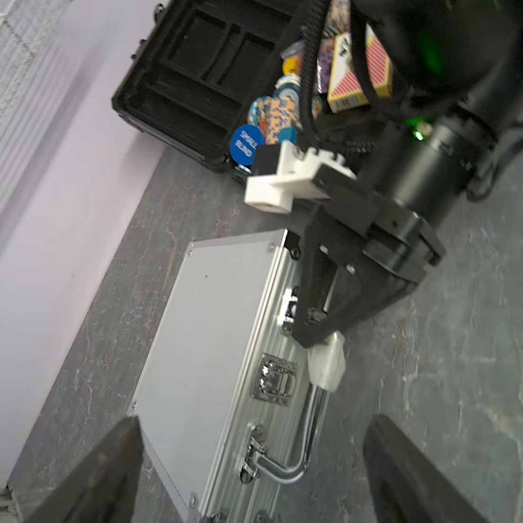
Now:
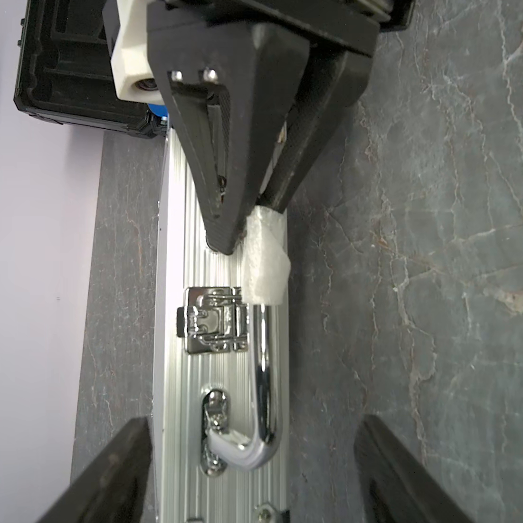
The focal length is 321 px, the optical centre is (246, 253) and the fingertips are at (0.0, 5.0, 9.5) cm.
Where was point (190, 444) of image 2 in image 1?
[236, 456]
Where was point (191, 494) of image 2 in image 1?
[226, 491]
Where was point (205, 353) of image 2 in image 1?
[261, 399]
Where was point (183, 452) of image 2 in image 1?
[230, 460]
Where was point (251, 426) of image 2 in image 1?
[282, 457]
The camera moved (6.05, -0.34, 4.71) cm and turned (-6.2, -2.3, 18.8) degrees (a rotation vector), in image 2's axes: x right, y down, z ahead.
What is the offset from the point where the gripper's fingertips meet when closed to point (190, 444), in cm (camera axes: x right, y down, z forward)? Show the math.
In image 1: (236, 456)
Lens distortion: small
Without the rotation = (236, 456) rotated by (6.2, 2.3, -18.8) degrees = (306, 402)
Disparity in x = 306 - 190 = 116 px
Pixels from centre = 306 - 246 = 60 px
Depth = (focal length * move right - pixels from centre * move ahead) / disparity = (321 * 6.05 - 60 * 4.71) / 116 = (1942.05 - 282.6) / 116 = 1659.45 / 116 = 14.3 cm
Right of the camera: about -2.5 cm
Down from the camera: about 8.0 cm
Offset = (right, down, depth) - fingertips = (-2.5, 8.0, 14.3) - (0.0, 5.0, 9.5) = (-2.5, 3.0, 4.8) cm
Is that point where the fingertips would close? no
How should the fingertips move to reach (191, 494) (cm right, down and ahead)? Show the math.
In image 1: (226, 491)
Lens distortion: small
Without the rotation = (226, 491) rotated by (6.2, 2.3, -18.8) degrees = (307, 434)
Disparity in x = 307 - 191 = 116 px
Pixels from centre = 307 - 246 = 61 px
Depth = (focal length * move right - pixels from centre * move ahead) / disparity = (321 * 6.05 - 61 * 4.71) / 116 = (1942.05 - 287.31) / 116 = 1654.74 / 116 = 14.3 cm
Right of the camera: about -2.5 cm
Down from the camera: about 10.1 cm
Offset = (right, down, depth) - fingertips = (-2.5, 10.1, 14.3) - (0.0, 5.0, 9.5) = (-2.5, 5.1, 4.8) cm
Is that point where the fingertips would close? no
